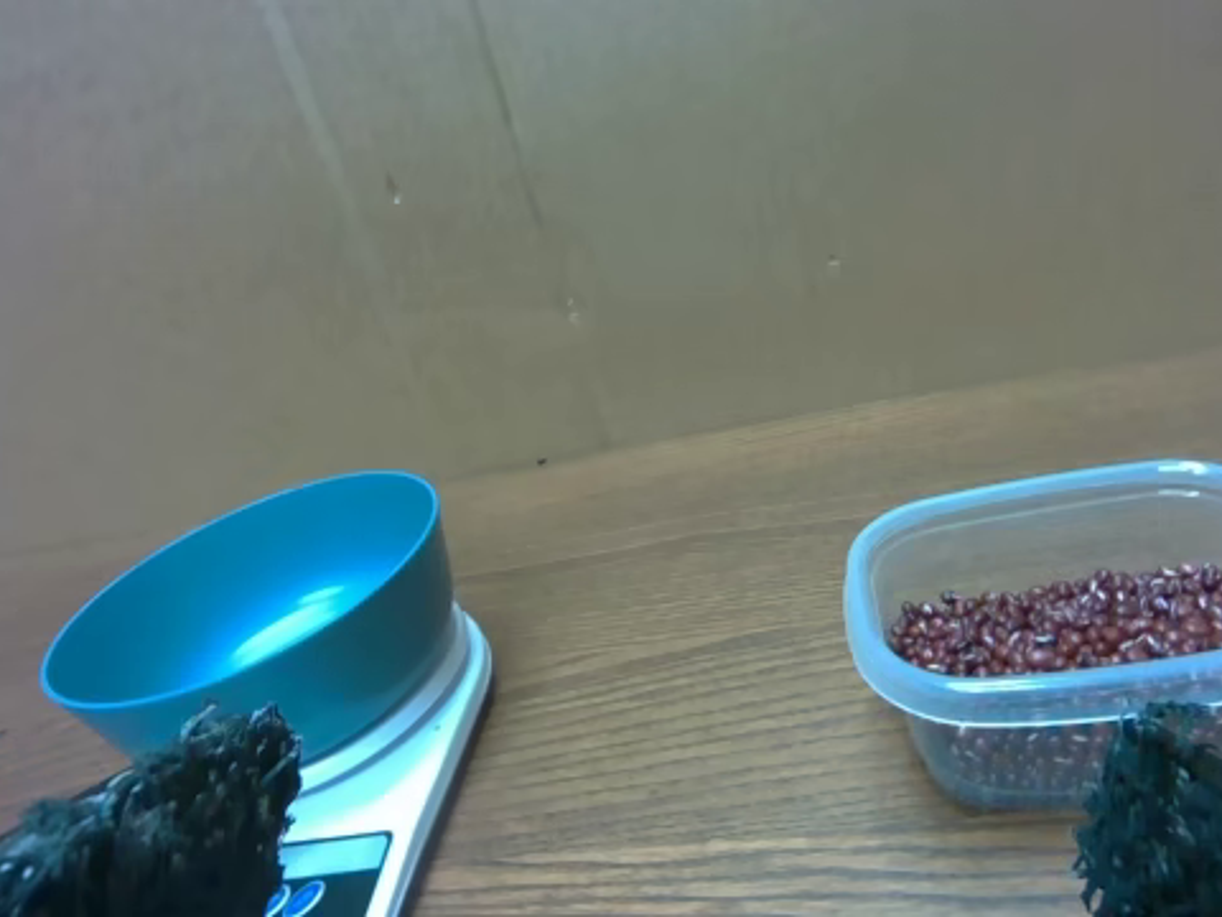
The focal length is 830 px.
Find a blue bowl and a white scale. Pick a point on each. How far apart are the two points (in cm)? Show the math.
Blue bowl: pixel (283, 610), depth ~ 43.2 cm
White scale: pixel (367, 811), depth ~ 32.8 cm
Gap in the image plane ~ 10.6 cm
Depth gap = 43.2 - 32.8 = 10.4 cm
Distance = sqrt(gap in the image plane**2 + depth gap**2) = sqrt(10.6**2 + 10.4**2) = 14.8 cm
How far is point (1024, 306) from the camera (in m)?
0.57
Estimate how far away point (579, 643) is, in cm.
43.3
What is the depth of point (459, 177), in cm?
56.4
